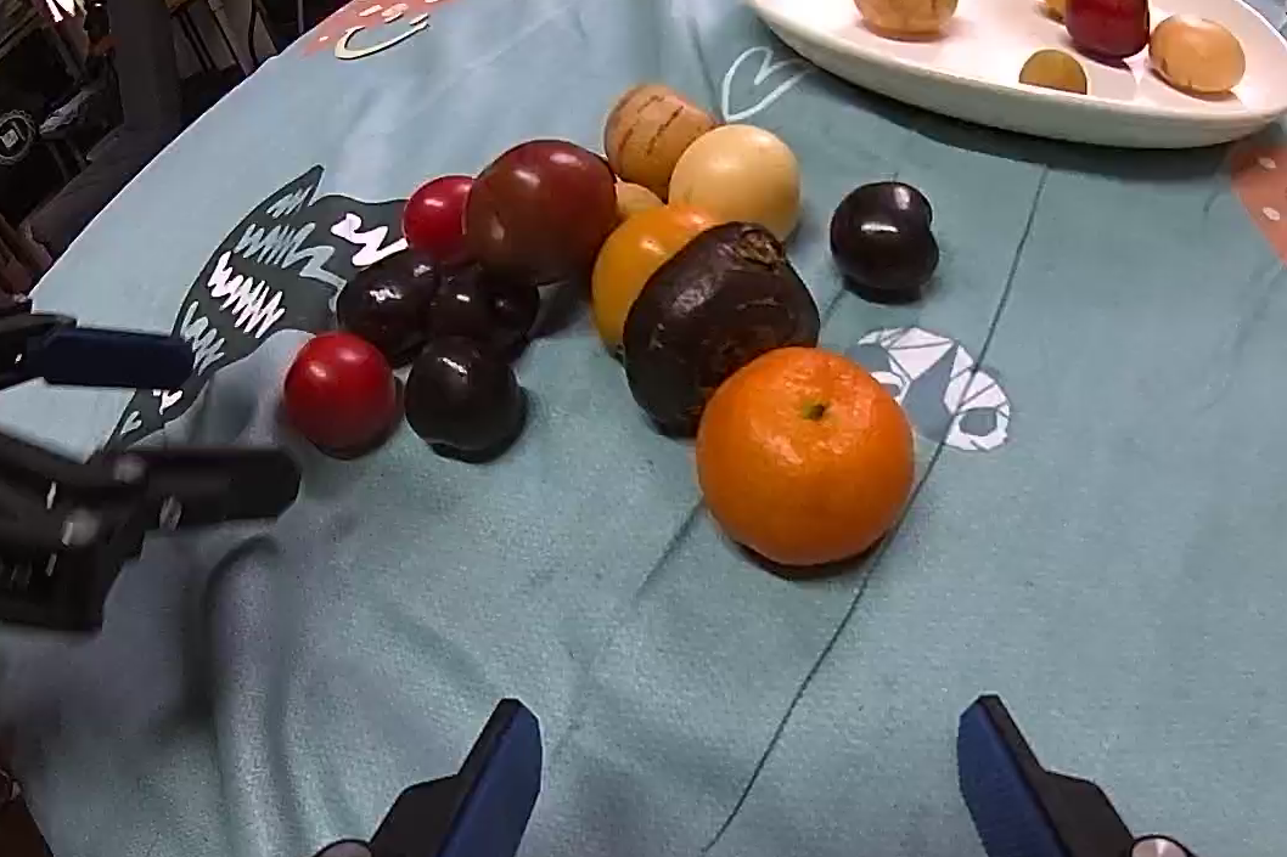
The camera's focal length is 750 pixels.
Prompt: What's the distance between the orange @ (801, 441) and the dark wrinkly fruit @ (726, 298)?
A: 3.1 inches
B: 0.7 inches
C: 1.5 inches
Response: C

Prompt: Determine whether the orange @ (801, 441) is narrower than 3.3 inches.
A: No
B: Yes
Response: B

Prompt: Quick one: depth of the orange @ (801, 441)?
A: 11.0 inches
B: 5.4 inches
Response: B

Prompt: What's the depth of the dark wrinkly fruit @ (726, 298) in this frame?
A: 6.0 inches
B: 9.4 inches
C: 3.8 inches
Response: A

